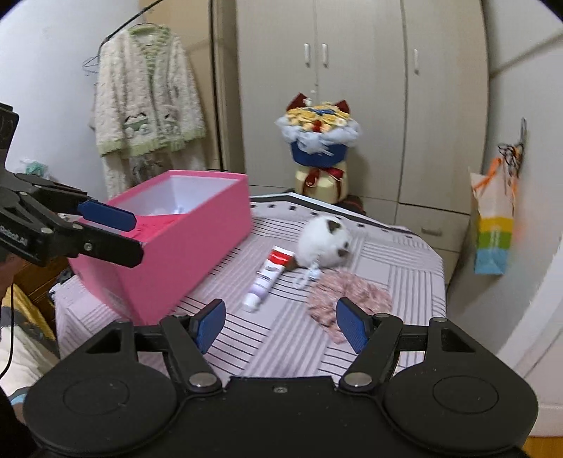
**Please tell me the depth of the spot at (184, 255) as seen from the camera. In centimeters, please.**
Around 33.8 cm

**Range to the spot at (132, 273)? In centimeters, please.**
Around 25.9 cm

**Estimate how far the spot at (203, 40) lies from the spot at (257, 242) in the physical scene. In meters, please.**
Around 1.249 m

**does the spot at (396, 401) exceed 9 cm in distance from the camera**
No

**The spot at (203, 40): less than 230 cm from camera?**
Yes

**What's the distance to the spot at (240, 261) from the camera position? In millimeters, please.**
Around 429 mm

